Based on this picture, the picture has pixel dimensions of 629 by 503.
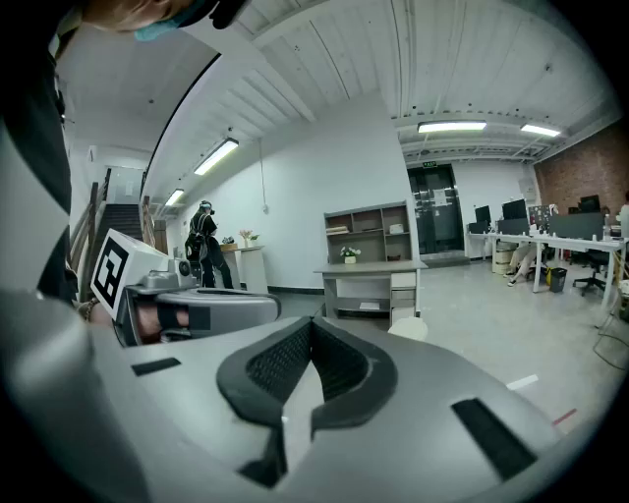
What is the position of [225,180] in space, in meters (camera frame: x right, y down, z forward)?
(-1.859, -1.344, 2.588)

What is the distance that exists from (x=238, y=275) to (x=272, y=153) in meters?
1.972

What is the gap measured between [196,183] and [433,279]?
6056mm

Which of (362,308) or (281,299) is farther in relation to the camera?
(281,299)

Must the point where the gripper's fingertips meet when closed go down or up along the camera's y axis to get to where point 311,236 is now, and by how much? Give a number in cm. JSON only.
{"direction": "up", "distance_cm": 18.4}

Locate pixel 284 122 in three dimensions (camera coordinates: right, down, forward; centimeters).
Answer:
(-51.1, -195.5, 190.2)

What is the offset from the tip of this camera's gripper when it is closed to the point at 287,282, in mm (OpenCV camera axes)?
(-434, 491, 2049)

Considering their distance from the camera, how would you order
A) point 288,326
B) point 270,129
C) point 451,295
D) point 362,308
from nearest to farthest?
1. point 288,326
2. point 362,308
3. point 451,295
4. point 270,129

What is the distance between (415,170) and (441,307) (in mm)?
3799

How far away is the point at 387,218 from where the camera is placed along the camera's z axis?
151.7 centimetres

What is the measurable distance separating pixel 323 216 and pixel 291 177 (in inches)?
32.34

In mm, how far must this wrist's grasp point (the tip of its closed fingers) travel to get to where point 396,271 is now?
1258

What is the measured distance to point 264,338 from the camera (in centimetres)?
6.7

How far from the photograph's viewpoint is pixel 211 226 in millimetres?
1897

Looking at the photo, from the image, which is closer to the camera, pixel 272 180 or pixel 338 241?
pixel 338 241

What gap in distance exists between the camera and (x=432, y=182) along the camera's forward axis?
11.071 feet

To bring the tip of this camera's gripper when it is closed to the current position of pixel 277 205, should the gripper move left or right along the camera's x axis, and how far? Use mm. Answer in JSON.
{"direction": "left", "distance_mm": 572}

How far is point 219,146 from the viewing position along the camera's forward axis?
1677 mm

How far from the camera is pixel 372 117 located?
143.6cm

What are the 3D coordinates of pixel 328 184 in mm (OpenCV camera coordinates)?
(148, -775, 1763)

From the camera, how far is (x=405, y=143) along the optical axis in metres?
2.451

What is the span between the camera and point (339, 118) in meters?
1.601

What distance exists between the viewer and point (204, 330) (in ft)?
0.317

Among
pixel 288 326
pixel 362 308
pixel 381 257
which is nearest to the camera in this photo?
pixel 288 326

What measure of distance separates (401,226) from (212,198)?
358.0 cm

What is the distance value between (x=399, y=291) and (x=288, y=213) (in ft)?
5.441

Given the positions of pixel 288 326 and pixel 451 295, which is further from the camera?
pixel 451 295
